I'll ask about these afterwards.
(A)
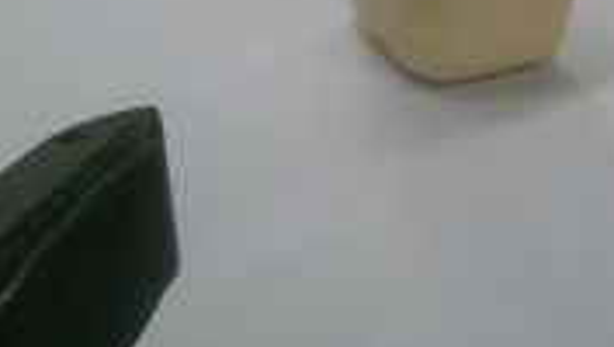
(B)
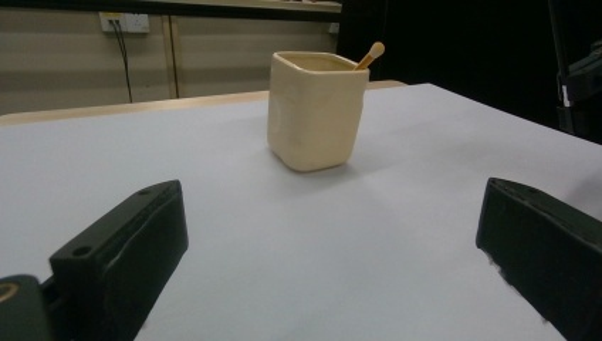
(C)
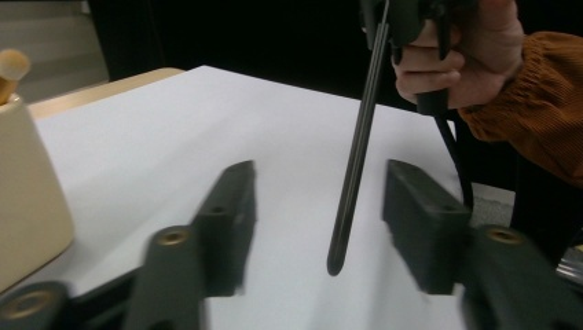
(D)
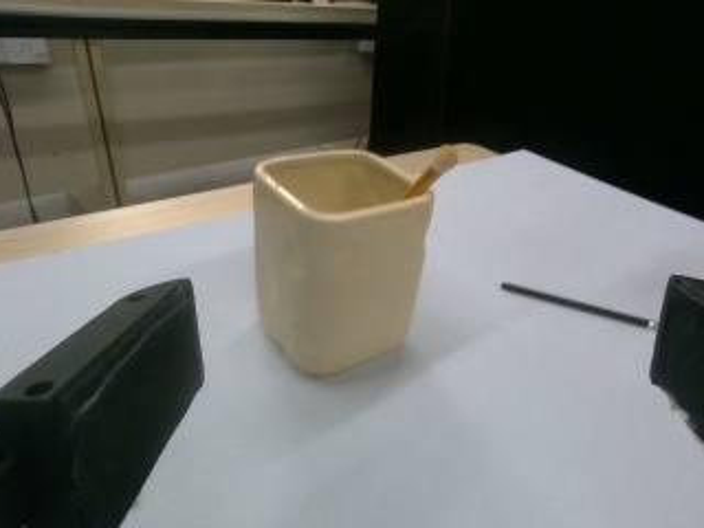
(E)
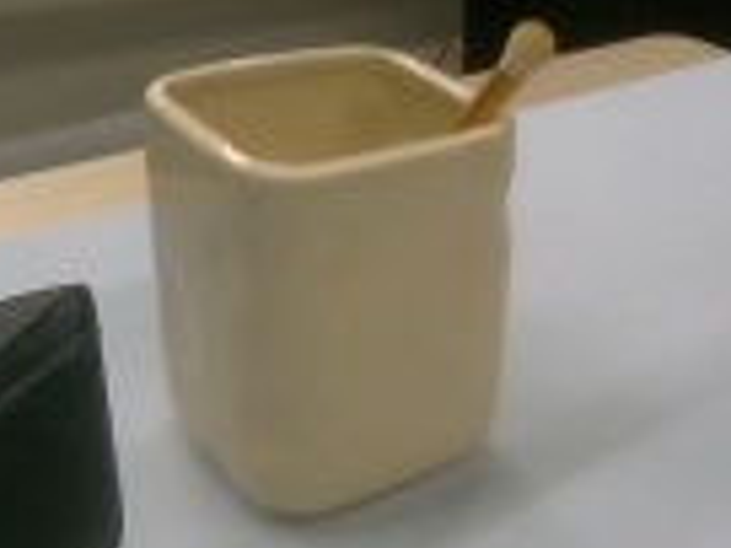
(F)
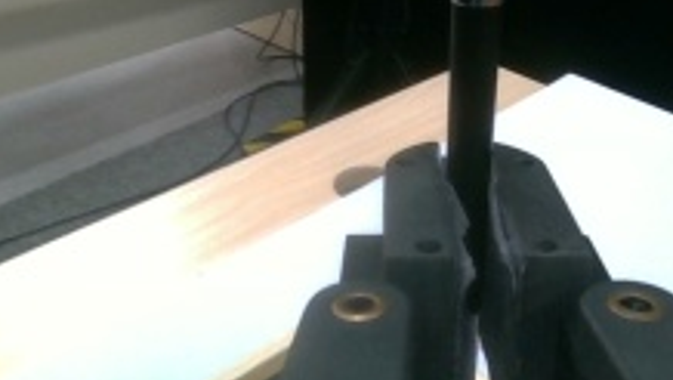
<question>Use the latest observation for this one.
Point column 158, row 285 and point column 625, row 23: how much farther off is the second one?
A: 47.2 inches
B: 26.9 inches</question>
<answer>B</answer>
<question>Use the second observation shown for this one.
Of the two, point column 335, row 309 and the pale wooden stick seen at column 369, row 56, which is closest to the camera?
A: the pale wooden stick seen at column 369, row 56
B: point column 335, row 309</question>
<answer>B</answer>
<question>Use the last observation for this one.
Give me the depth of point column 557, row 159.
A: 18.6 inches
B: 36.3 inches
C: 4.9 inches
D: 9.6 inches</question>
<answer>A</answer>
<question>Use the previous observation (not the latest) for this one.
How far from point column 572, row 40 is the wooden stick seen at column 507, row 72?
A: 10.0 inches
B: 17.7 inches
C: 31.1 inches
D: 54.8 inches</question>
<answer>D</answer>
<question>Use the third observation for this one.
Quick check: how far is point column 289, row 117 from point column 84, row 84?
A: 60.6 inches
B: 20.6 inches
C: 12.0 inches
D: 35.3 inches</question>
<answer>A</answer>
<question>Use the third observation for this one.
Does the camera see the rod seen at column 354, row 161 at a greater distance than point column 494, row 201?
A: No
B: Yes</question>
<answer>A</answer>
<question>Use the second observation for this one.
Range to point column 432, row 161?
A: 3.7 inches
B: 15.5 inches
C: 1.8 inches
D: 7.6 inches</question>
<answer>B</answer>
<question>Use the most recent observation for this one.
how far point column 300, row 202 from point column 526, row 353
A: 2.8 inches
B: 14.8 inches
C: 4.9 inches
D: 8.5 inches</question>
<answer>B</answer>
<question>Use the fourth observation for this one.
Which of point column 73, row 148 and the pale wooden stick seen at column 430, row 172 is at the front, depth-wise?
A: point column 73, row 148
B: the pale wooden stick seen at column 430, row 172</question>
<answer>B</answer>
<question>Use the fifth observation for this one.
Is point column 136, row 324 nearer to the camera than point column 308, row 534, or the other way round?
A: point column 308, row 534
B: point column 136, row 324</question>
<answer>A</answer>
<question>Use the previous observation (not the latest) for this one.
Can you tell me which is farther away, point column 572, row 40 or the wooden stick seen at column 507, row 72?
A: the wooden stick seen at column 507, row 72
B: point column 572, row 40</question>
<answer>B</answer>
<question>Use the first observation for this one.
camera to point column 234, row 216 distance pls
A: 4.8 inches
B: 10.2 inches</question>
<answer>B</answer>
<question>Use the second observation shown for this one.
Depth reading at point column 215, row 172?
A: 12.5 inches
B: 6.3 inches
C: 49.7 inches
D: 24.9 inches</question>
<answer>A</answer>
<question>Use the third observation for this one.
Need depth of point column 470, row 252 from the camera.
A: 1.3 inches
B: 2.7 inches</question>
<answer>B</answer>
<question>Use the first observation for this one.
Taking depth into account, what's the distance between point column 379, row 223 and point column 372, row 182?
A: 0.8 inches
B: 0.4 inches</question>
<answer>A</answer>
